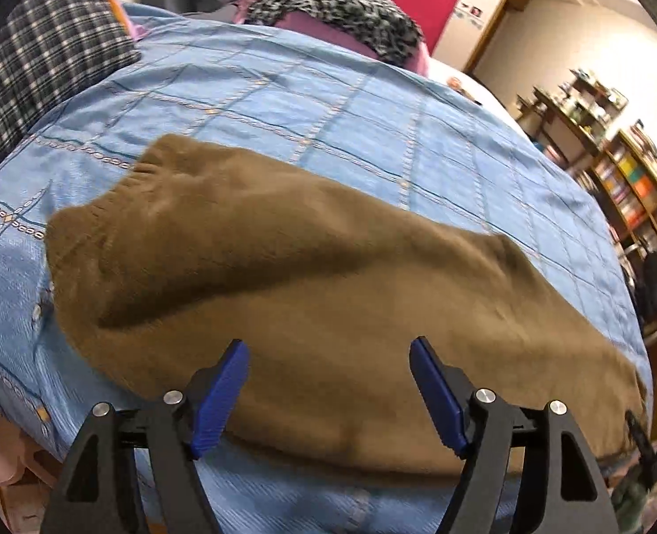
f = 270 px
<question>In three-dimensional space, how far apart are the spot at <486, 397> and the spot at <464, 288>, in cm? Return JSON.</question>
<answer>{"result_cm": 16.8}</answer>
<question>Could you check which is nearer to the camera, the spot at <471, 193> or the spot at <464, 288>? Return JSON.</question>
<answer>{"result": "spot at <464, 288>"}</answer>
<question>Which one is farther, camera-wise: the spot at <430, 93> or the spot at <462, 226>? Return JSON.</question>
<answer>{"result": "spot at <430, 93>"}</answer>
